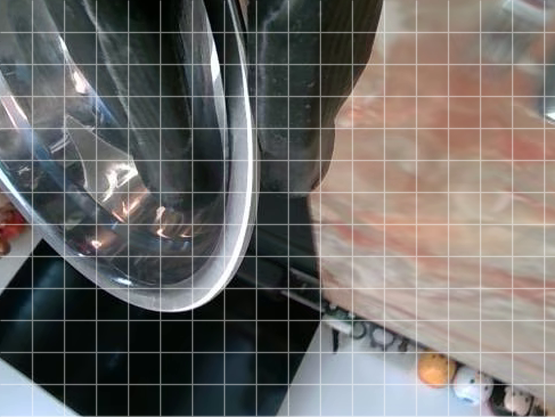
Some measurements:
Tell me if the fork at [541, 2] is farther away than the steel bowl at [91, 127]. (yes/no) yes
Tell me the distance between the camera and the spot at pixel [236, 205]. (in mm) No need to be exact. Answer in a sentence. The depth is 87 millimetres.
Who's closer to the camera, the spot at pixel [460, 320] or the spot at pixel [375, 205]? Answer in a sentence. That would be the spot at pixel [375, 205].
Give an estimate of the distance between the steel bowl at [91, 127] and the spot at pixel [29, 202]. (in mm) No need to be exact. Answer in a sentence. I get 36 millimetres.
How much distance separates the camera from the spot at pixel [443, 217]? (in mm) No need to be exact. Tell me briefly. Around 419 millimetres.
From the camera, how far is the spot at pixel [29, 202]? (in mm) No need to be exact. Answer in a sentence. I'd estimate 168 millimetres.
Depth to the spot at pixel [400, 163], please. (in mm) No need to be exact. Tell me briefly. About 377 millimetres.
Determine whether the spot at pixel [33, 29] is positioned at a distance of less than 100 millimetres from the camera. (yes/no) no
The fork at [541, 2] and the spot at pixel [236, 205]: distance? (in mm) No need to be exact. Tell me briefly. Around 202 millimetres, point to point.
